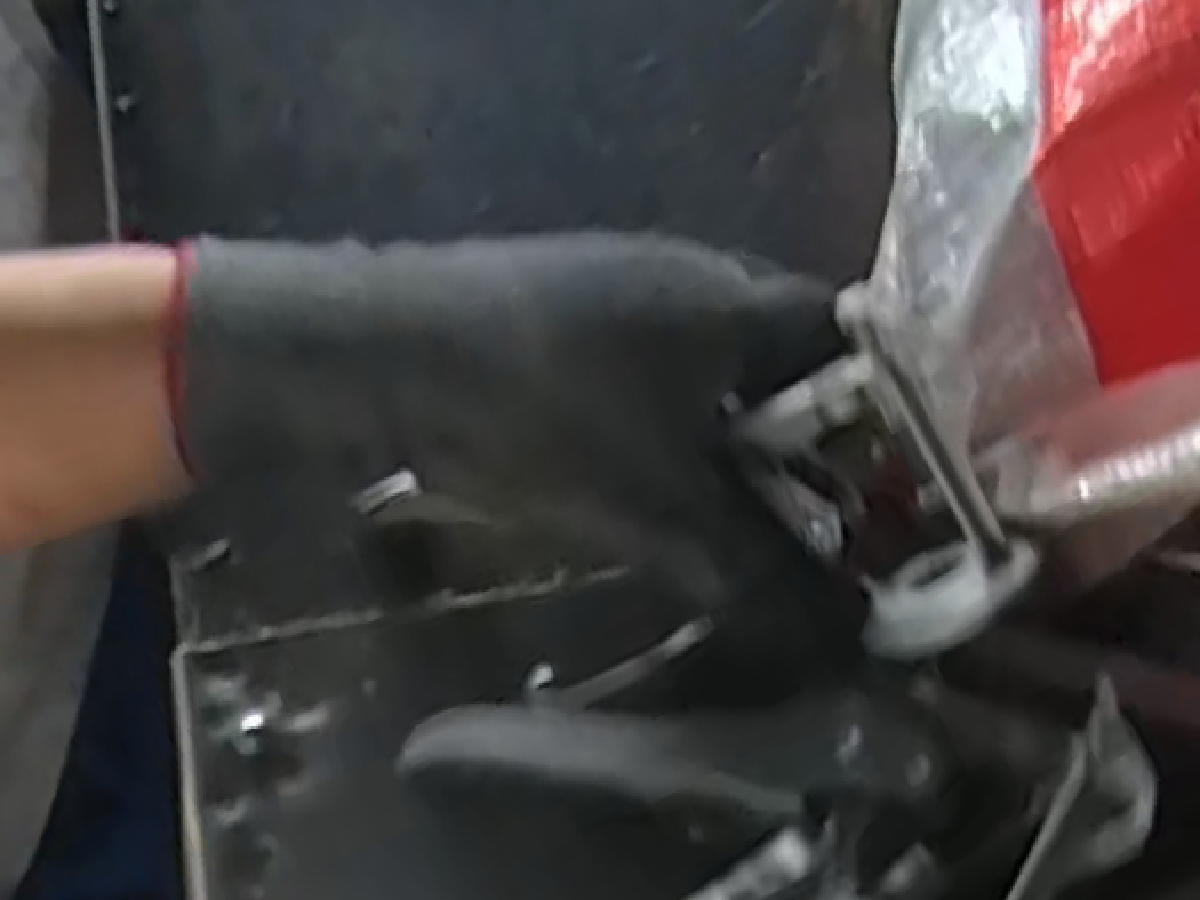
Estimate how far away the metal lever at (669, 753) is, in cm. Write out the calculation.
Edges: (399, 769), (934, 749)
Physical span: about 11.9 cm
Apparent span = sqrt((934 - 399)^2 + (769 - 749)^2) = 535 px
Focal length: about 1430 px
Depth = focal length * physical span / apparent span = 1430 * 11.9 / 535 = 31.8 cm
